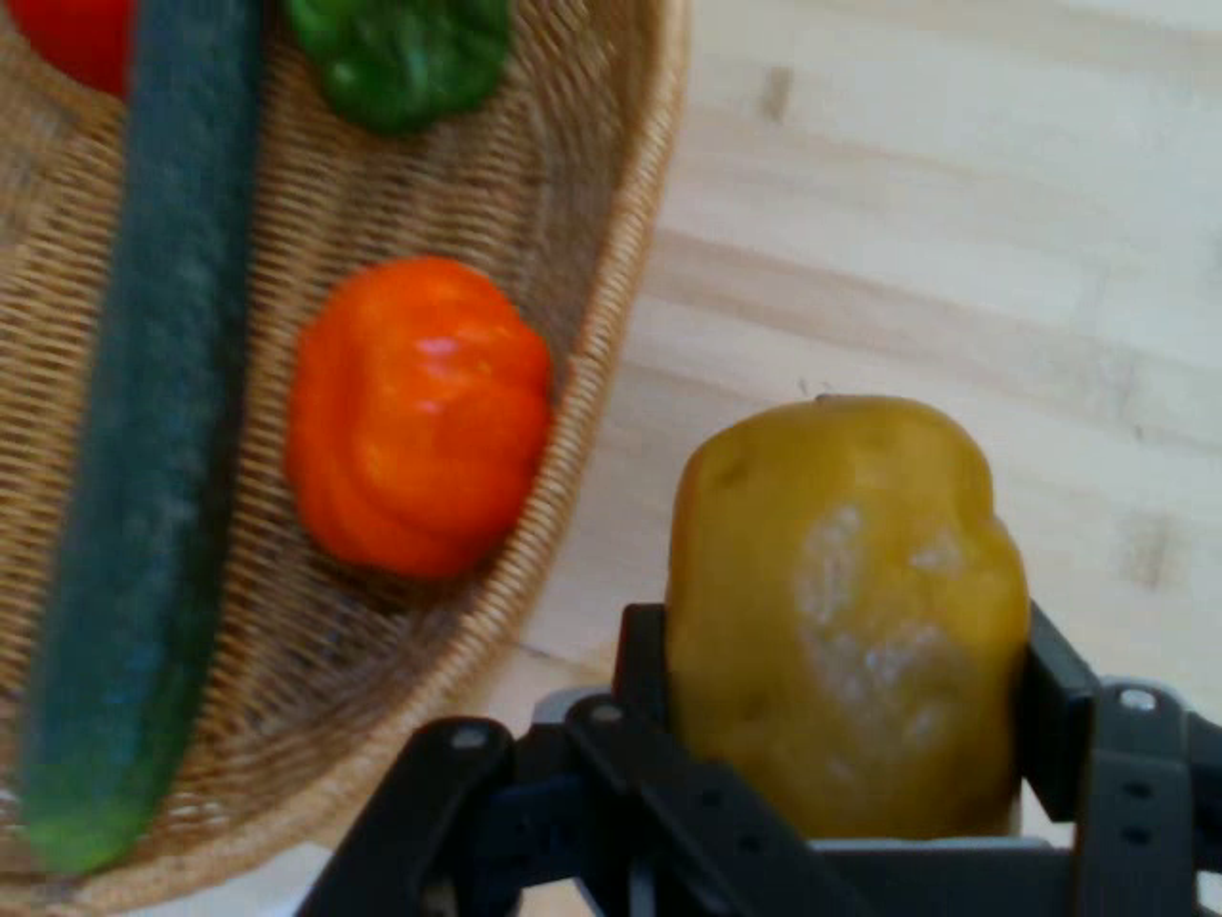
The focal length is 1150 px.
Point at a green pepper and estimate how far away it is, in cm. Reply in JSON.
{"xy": [400, 56], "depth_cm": 35.1}
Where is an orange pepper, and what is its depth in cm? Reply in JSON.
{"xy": [411, 419], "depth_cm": 27.6}
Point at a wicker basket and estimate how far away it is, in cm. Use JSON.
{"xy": [592, 327], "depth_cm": 27.9}
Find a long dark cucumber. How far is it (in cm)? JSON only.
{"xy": [144, 419], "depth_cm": 27.9}
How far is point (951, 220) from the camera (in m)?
0.365
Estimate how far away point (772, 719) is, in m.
0.152
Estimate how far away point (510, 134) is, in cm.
38.0
